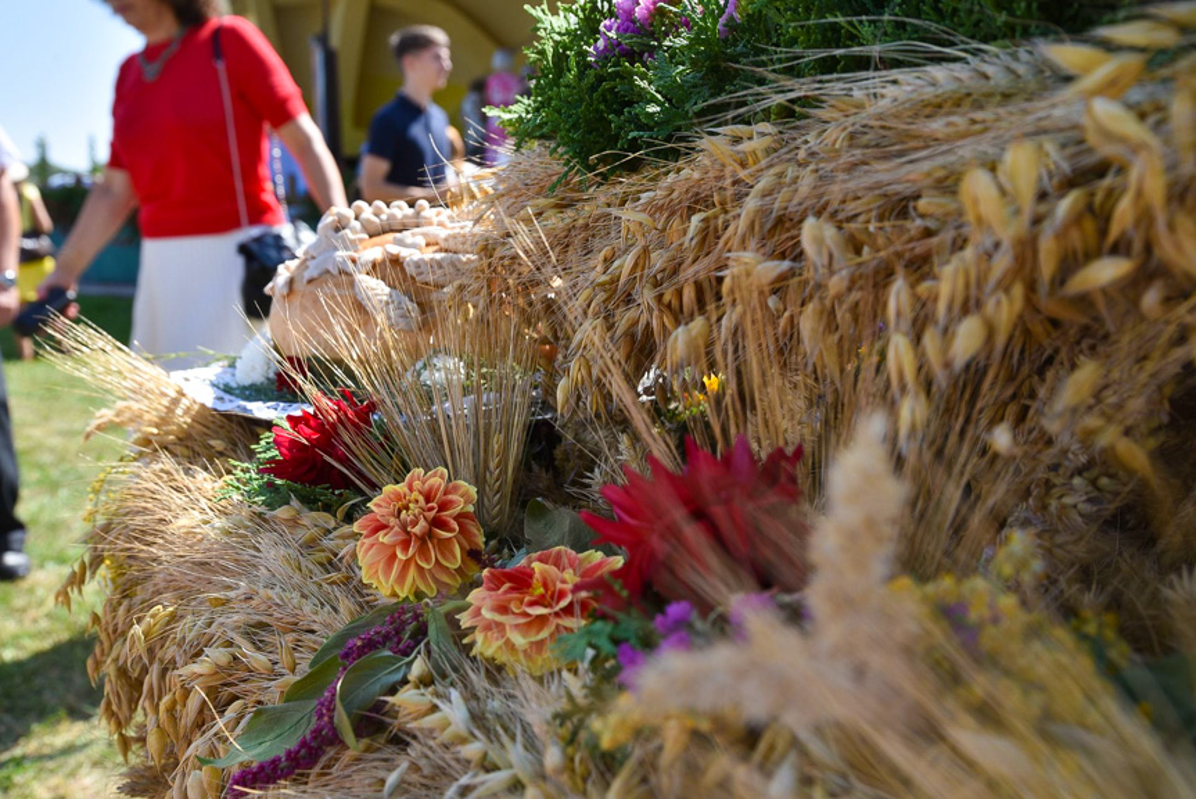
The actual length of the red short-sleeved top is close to 0.62 m.
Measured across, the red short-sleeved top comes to 0.43 m.
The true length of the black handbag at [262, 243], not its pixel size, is 0.73 m.
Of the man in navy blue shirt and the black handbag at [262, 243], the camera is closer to the black handbag.
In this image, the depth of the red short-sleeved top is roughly 3.13 m.
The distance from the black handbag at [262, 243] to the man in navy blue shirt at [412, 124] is 1.65 m.
